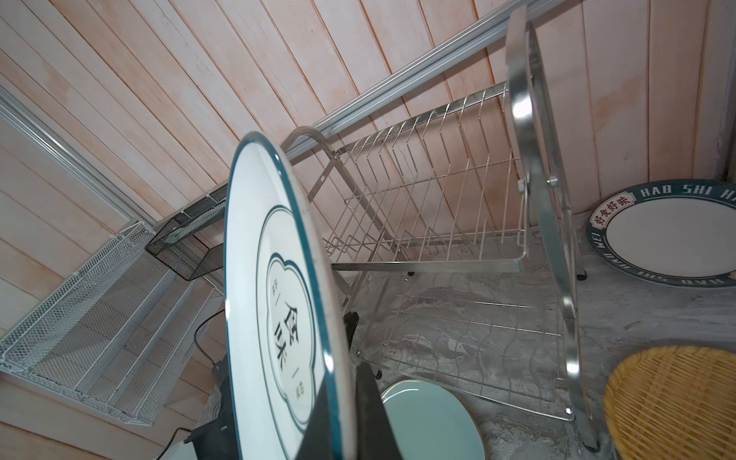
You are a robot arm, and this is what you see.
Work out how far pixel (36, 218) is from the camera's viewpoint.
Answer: The camera sees pixel (36, 218) at a depth of 57.3 centimeters.
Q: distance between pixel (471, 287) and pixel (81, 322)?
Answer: A string stretched from pixel (471, 287) to pixel (81, 322) would measure 84.6 centimeters.
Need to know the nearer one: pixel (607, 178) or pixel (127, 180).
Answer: In the depth comparison of pixel (607, 178) and pixel (127, 180), the closer one is pixel (607, 178).
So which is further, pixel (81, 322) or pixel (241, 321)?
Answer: Of pixel (81, 322) and pixel (241, 321), the camera is farther from pixel (81, 322).
